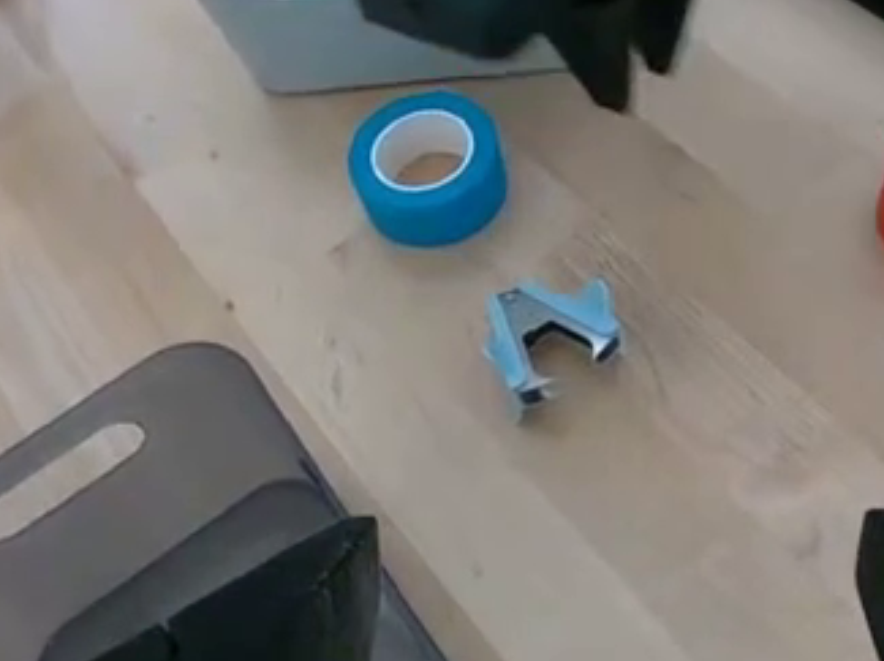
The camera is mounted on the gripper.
left or right the blue tape roll at column 433, row 121: Left.
gripper-frame up/down to the blue tape roll at column 433, row 121: Up by 36 millimetres.
